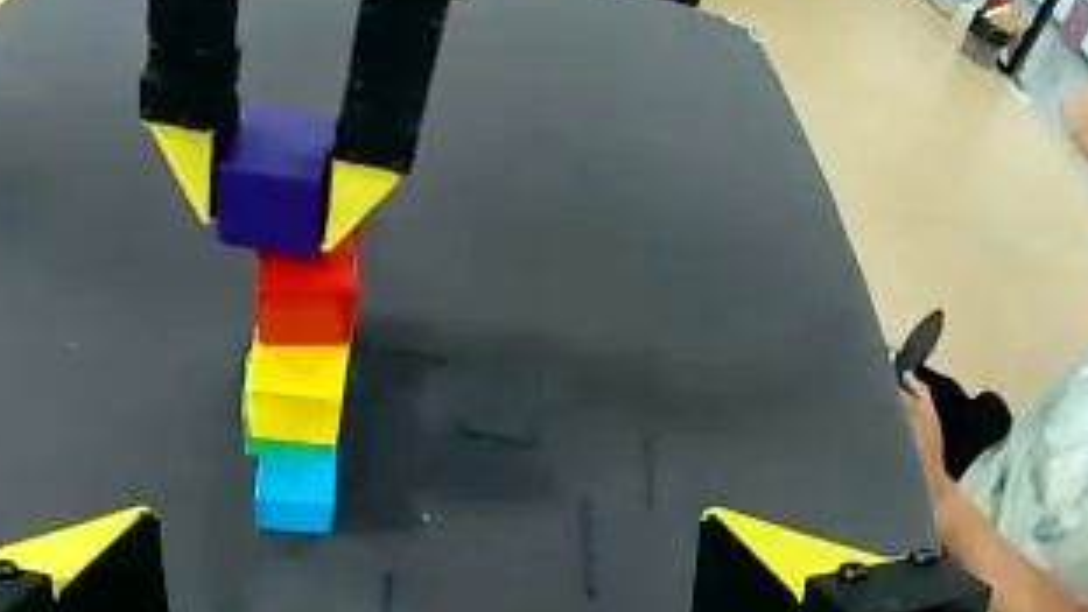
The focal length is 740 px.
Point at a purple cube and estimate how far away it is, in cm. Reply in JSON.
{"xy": [281, 148], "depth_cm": 20.8}
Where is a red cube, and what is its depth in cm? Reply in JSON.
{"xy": [306, 295], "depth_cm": 22.1}
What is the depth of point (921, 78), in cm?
260.8
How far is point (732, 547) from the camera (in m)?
0.091
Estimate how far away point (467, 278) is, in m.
0.391
